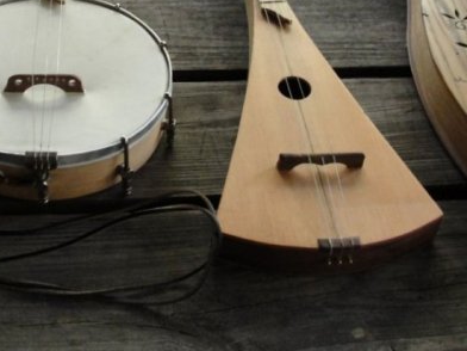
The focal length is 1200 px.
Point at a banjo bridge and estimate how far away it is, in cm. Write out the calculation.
Pixel: (321, 160)
Edge pixels: (276, 162), (365, 158)
Span in pixels = √((365 - 276)² + (162 - 158)²) = 89 px
True span ≈ 10.0 cm
Depth = focal length · true span / span in pixels = 1200 · 10.0 / 89 = 134.8 cm
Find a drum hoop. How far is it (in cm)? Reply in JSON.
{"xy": [61, 158], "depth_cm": 129.7}
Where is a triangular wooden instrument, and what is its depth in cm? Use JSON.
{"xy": [299, 121], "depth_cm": 140.6}
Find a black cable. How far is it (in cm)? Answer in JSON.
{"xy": [100, 222], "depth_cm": 136.6}
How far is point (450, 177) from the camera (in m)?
1.450
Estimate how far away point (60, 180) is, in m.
1.325
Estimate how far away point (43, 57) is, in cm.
139.7
